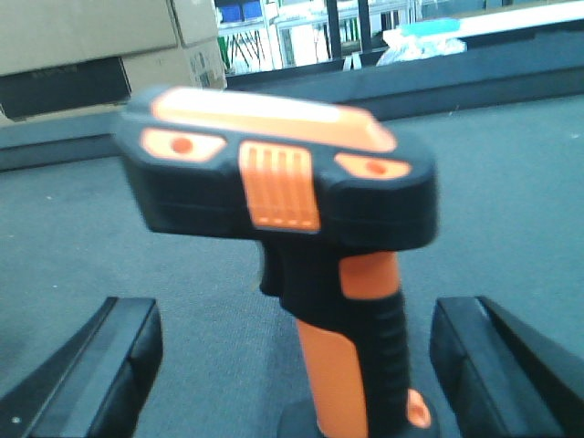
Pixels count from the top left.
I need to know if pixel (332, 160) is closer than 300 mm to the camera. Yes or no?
Yes
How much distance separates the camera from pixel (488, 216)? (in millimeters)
409 mm
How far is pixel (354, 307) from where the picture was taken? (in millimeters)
172 mm
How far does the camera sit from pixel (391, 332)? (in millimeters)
179 mm
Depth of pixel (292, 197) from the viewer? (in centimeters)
14 cm
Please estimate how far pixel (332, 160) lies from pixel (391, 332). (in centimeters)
8 cm
